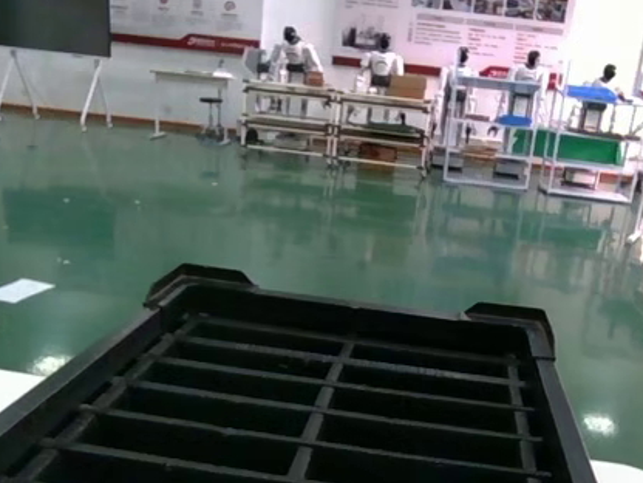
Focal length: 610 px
[request] Taking depth into account, what's the distance between the spot at pixel column 82, row 50 and the spot at pixel column 432, row 242?
1) 4.34 metres
2) 2.25 metres
3) 1.16 metres
[reply] 1)
[request] depth of the spot at pixel column 493, row 112
1) 21.59 metres
2) 11.30 metres
3) 5.91 metres
[reply] 3)
[request] Looking at this photo, is the spot at pixel column 512, row 474 farther from the camera than the spot at pixel column 555, row 226?
1) Yes
2) No
[reply] 2)
[request] Is the spot at pixel column 581, row 73 further away from the camera than the spot at pixel column 432, row 242?
1) No
2) Yes
[reply] 2)
[request] is the spot at pixel column 82, row 50 closer than 4.6 metres to the camera
1) Yes
2) No
[reply] 2)
[request] i need the depth for the spot at pixel column 204, row 71
1) 6.83 metres
2) 13.33 metres
3) 1.79 metres
4) 3.50 metres
[reply] 1)
